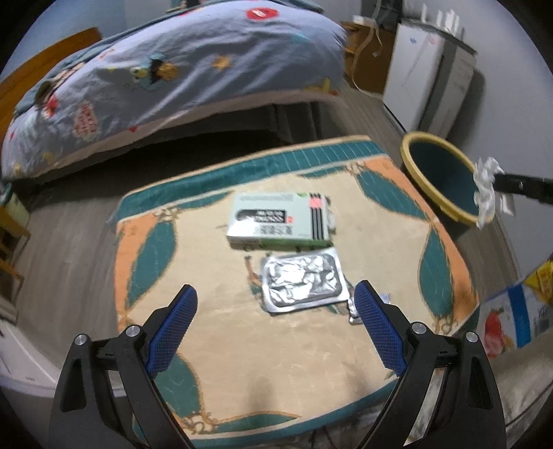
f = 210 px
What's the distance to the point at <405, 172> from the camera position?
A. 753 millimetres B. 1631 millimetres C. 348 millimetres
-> C.
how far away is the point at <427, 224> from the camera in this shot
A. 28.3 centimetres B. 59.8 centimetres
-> A.
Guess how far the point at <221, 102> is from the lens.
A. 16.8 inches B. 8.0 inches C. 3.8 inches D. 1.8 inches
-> A.
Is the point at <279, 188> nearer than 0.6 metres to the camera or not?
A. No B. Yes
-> B.
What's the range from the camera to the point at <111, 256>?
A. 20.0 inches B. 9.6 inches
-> A.
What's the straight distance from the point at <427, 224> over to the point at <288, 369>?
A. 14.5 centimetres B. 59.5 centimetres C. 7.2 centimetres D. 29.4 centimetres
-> D.
